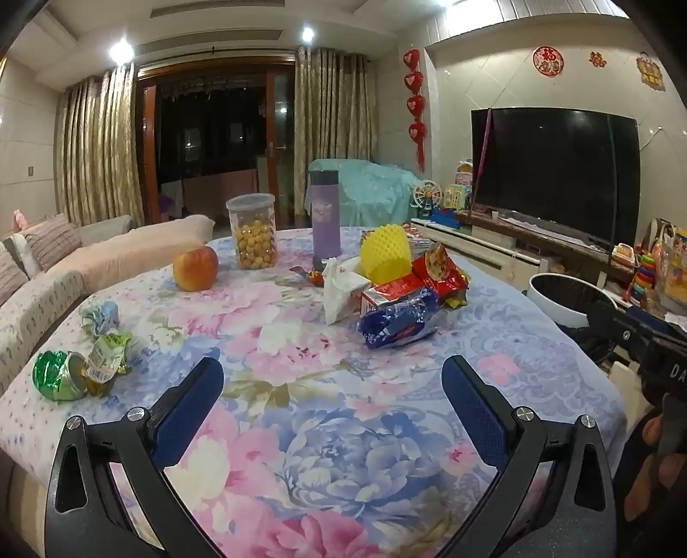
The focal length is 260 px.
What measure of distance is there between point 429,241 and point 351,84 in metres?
2.763

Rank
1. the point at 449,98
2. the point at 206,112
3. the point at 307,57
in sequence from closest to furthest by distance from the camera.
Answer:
the point at 449,98 < the point at 307,57 < the point at 206,112

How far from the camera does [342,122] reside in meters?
2.518

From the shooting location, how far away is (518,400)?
19.0 centimetres

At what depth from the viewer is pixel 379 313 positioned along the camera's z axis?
0.907 feet

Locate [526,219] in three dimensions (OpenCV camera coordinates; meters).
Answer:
(1.180, -0.382, 1.244)

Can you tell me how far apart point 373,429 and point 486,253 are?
1.547 m

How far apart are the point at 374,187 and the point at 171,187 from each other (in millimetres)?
2764

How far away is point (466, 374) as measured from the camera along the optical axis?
0.087 meters

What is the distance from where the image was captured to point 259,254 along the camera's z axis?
533 mm

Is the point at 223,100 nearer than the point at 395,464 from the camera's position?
No

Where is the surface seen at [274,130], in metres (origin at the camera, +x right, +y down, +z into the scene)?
(-0.607, -1.634, 2.468)

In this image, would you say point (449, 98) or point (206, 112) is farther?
point (206, 112)

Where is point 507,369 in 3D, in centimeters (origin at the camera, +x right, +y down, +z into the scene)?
(19.2, 9.5, 22.9)

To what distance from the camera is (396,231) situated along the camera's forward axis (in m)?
0.366

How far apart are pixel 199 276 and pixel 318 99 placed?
2.686 m

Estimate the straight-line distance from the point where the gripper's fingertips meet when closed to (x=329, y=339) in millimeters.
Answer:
180

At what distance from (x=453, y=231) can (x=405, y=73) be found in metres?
1.766

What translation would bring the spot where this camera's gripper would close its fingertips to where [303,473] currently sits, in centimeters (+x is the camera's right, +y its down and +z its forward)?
(-1.9, 10.1, 2.1)

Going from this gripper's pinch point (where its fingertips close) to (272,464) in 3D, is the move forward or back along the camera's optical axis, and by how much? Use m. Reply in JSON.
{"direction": "forward", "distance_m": 0.027}

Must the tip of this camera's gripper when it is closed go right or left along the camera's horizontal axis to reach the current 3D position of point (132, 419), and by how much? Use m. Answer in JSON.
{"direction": "left", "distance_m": 0.061}

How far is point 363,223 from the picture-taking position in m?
1.975

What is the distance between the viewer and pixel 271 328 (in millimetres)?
330

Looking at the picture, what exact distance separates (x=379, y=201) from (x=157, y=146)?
2927 millimetres

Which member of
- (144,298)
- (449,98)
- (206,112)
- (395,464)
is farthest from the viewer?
(206,112)

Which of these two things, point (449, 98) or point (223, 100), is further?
point (223, 100)

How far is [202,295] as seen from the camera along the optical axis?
1.367 feet
